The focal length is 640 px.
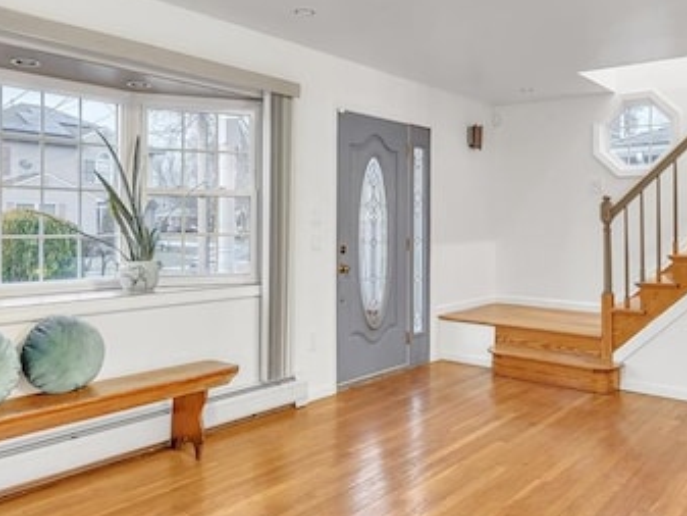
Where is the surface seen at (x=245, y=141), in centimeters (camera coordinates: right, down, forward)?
(-64, -78, 430)

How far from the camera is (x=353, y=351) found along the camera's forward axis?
4.97 m

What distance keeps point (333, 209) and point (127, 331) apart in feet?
5.59

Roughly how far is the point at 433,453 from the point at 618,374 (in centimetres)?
196

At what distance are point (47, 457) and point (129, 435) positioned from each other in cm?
43

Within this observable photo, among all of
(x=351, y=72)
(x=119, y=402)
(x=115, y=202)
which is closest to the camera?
(x=119, y=402)

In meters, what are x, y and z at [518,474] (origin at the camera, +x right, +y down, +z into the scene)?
(0.88, 1.08, 3.21)

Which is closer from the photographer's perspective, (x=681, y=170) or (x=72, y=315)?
(x=72, y=315)

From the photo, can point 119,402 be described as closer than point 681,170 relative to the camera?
Yes

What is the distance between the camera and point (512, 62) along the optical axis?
4.65 metres

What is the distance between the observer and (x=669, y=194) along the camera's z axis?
5355 mm

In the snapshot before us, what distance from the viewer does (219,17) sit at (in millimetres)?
3769

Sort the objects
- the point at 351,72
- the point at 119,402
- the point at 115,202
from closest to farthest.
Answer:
the point at 119,402 < the point at 115,202 < the point at 351,72

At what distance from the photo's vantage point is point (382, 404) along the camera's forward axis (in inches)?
176

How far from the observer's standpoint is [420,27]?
3842 mm

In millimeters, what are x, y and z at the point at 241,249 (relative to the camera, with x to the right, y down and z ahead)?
(-671, -61, 4331)

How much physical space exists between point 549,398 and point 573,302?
177 centimetres

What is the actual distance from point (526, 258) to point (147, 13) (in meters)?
4.27

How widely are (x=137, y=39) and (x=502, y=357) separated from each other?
354cm

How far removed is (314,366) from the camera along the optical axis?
4.59 metres

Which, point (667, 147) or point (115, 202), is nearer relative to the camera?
point (115, 202)

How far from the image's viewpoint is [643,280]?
4.82 m

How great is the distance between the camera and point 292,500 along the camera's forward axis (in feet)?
9.73
